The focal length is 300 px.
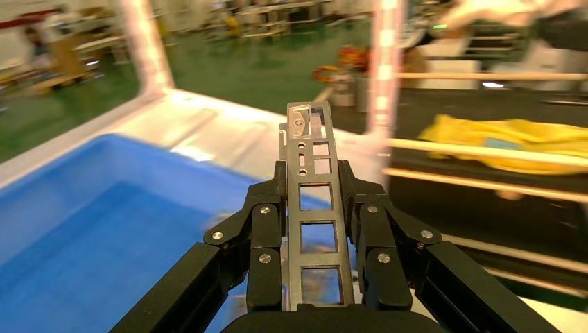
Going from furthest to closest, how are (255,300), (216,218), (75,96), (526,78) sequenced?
(75,96), (526,78), (216,218), (255,300)

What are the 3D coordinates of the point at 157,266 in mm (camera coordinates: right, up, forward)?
(-148, -103, 324)

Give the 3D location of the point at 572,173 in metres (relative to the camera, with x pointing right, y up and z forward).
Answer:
(0.778, -0.010, 0.838)

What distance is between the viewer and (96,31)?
476.1 cm

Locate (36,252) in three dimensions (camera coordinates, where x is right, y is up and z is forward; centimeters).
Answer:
(-28.6, -9.1, 33.1)

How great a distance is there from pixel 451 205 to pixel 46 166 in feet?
4.541

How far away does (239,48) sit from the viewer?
17.895ft

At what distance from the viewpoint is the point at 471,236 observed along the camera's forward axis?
116.7 cm

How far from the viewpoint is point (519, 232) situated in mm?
1161

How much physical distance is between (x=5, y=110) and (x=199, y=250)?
508.2 cm

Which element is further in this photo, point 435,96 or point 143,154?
point 435,96

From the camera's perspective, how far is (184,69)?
468.7cm

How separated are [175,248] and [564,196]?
1.018 meters

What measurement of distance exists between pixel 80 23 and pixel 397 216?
19.661ft

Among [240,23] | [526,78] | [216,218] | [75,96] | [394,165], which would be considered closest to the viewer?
[216,218]

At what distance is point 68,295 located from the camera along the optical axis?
0.295 meters

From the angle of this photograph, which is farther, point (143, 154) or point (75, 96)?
point (75, 96)

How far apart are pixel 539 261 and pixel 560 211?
355 millimetres

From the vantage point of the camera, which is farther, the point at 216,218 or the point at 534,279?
the point at 534,279

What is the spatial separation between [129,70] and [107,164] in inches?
206.77

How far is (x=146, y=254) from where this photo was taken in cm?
33.4

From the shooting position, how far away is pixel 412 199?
4.493 feet

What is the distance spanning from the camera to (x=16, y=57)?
413.8 cm
